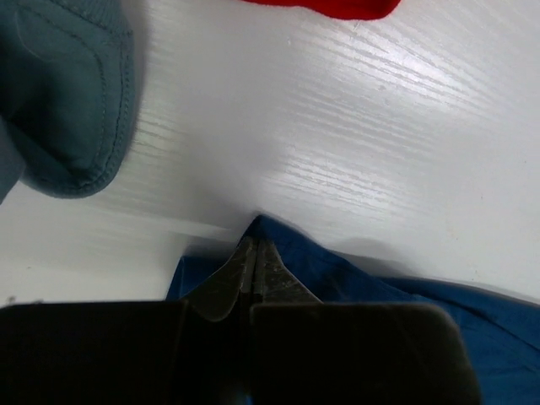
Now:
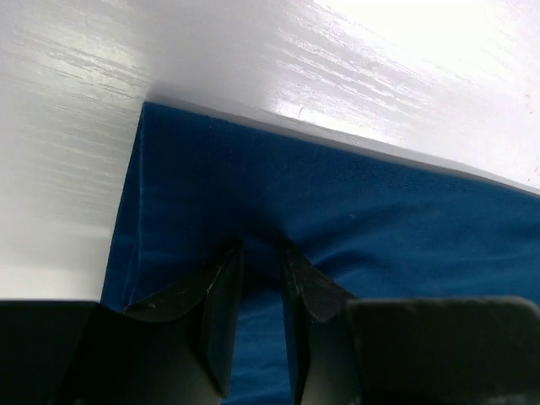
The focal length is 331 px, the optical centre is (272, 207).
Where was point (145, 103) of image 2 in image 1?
[183, 256]
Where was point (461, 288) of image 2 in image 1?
hidden
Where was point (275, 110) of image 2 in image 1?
hidden
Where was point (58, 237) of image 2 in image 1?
hidden
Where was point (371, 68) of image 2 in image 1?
[329, 224]
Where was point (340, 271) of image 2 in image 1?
hidden
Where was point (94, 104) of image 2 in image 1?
[150, 256]
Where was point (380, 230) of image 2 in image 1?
hidden
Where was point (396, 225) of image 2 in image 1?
hidden
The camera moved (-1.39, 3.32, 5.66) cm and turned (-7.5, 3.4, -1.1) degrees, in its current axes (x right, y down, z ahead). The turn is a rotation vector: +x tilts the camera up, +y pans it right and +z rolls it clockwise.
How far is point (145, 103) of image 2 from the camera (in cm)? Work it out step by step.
Same point in image 1: (183, 256)
Lens distortion: small
Without the rotation = (183, 256) rotated by (7.5, -3.4, 1.1) degrees = (162, 211)
Shift in y = 211 - 103 = 108 px
Pixels from centre = 211 - 207 = 4 px
Depth = (focal length × move down - pixels from centre × move ahead) / shift = (331 × 3.32 - 4 × 5.66) / 108 = (1098.92 - 22.64) / 108 = 1076.28 / 108 = 10.0 cm
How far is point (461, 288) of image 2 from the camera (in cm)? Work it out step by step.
Same point in image 1: hidden, so can't triangulate
Estimated depth ≈ 21.0 cm
